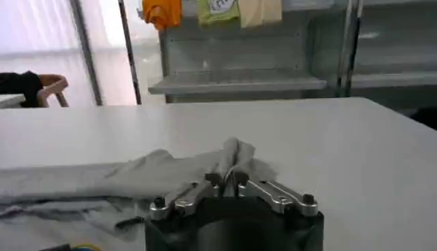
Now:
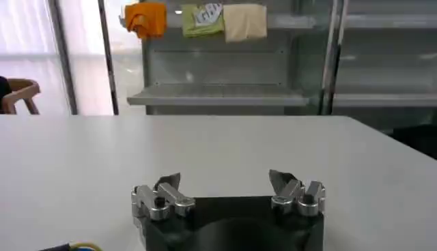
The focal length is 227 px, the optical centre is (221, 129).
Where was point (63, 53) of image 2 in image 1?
[85, 48]
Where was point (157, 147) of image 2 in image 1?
[183, 132]
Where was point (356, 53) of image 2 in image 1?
[377, 30]
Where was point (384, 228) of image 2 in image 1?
[387, 195]
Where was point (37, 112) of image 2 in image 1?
[66, 105]
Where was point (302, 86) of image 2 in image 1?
[319, 68]
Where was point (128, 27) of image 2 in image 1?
[146, 19]
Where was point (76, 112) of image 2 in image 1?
[101, 104]
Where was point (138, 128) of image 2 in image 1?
[164, 116]
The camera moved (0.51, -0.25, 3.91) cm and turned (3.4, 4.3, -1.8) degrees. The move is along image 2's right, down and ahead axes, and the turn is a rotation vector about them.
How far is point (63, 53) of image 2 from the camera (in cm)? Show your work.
Match in image 1: (85, 48)
Lens distortion: small
Without the rotation = (85, 48) rotated by (-3.4, -4.3, 1.8) degrees = (66, 55)
Shift in x = 66 - 63 = 3 px, too small to triangulate
Estimated depth: about 164.8 cm
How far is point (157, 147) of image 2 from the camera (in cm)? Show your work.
Match in image 1: (183, 132)
Lens distortion: small
Without the rotation = (183, 132) rotated by (-3.4, -4.3, 1.8) degrees = (165, 144)
Shift in x = 165 - 157 = 8 px, too small to triangulate
Estimated depth: about 40.0 cm
